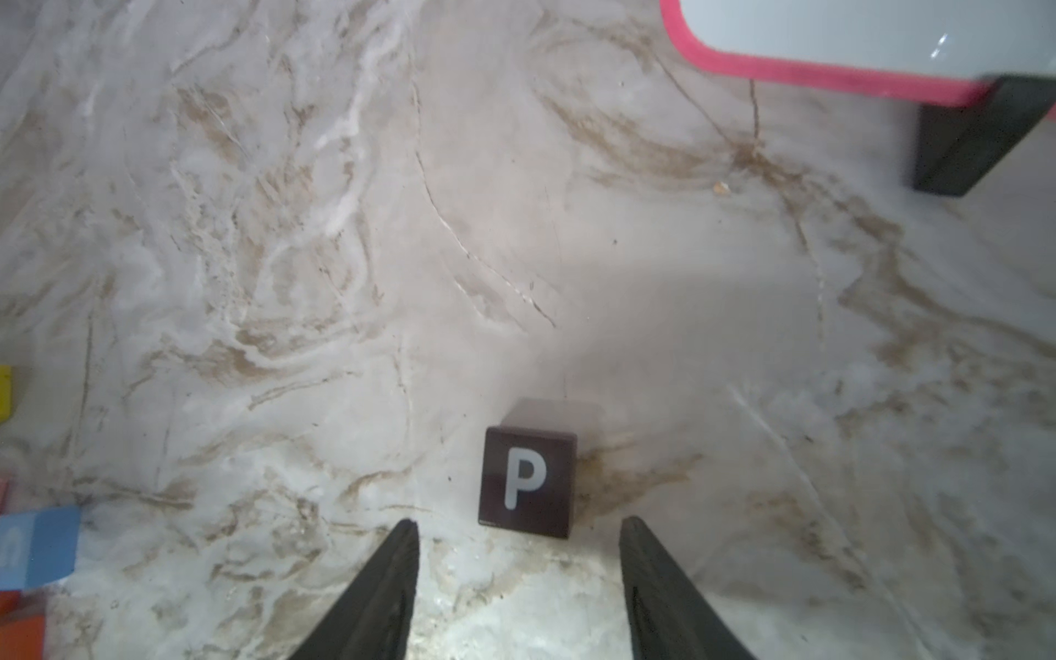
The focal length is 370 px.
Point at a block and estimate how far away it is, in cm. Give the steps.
Location: (529, 459)
Edges: (482, 478), (573, 486)
Size in pixels = √((573 − 482)² + (486 − 478)²) = 91 px
Physical size ≈ 3.0 cm
Depth = focal length × physical size / size in pixels = 370 × 3.0 / 91 = 12.2 cm
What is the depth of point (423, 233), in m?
0.163
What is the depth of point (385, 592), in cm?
7.3
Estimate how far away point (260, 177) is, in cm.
19.1
